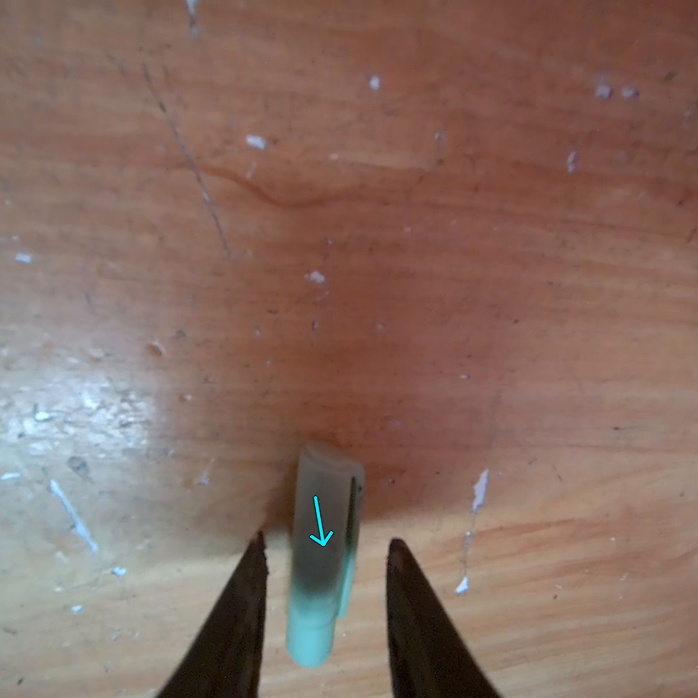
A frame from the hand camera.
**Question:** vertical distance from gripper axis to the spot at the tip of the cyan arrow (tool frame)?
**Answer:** up: 0.6 centimetres

